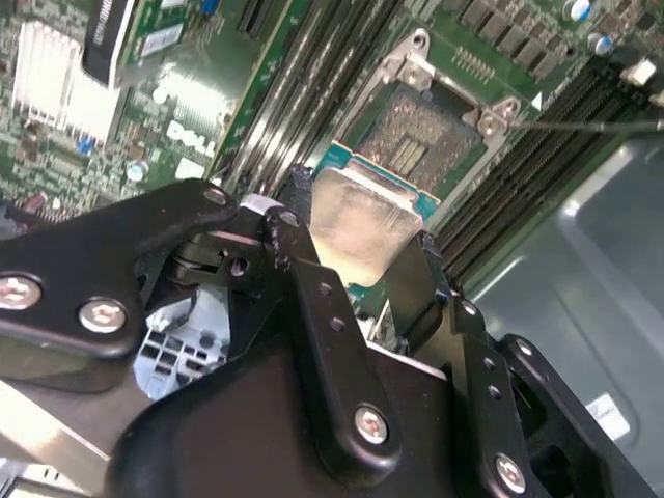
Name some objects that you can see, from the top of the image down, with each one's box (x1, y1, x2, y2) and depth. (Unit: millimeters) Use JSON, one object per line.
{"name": "green computer motherboard", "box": [0, 0, 664, 228], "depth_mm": 194}
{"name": "green expansion card", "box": [82, 0, 208, 87], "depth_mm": 123}
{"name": "silver heatsink", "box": [12, 21, 119, 143], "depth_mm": 189}
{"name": "metal CPU socket", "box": [356, 86, 480, 192], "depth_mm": 205}

